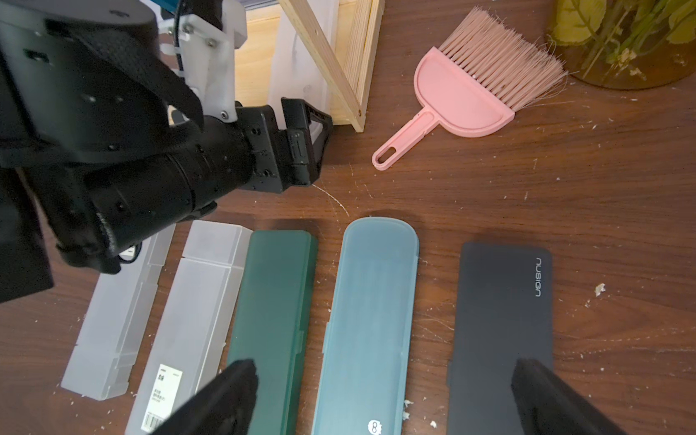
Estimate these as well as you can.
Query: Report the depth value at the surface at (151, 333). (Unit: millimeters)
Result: about 366 mm
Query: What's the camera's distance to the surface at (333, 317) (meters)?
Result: about 0.265 m
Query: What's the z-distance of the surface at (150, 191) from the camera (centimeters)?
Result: about 18.1 cm
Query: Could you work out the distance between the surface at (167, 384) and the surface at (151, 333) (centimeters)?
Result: about 9.0 cm
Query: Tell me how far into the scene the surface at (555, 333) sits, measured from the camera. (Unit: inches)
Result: about 8.2 in
